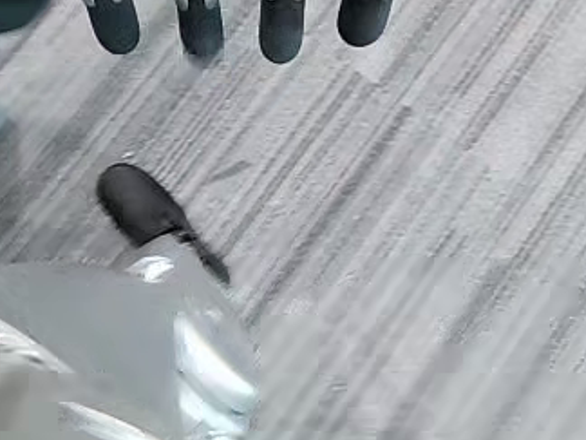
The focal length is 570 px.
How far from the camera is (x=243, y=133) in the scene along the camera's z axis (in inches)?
25.04

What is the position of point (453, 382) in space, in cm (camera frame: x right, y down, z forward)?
(17.3, 17.8, 66.3)

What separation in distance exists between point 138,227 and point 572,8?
0.56 m

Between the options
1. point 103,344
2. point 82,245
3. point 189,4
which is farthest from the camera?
point 82,245

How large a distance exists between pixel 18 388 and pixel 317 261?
0.47 metres

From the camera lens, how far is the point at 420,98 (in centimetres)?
66.8

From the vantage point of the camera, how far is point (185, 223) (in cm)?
60.2

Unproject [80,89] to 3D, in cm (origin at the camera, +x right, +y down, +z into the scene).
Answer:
(-23.8, -14.6, 61.4)

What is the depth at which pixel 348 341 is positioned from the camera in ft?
2.12

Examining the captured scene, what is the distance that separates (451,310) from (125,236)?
368mm

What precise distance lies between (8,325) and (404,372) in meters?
0.52

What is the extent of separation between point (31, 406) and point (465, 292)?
557mm

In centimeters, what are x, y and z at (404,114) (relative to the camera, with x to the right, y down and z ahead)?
(12.5, -12.0, 66.4)

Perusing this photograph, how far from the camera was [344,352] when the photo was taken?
2.118 feet

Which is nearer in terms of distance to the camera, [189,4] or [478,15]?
[189,4]

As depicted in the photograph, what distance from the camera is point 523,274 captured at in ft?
2.22

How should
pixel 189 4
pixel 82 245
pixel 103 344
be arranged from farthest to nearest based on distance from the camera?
pixel 82 245 > pixel 103 344 > pixel 189 4

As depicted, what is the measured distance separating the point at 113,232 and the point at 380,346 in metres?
0.32

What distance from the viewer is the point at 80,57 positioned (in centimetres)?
61.6

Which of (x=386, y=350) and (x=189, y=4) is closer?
(x=189, y=4)

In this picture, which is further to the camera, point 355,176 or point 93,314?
point 355,176

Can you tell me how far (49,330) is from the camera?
0.697 ft

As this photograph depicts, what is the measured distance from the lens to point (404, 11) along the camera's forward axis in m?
0.67
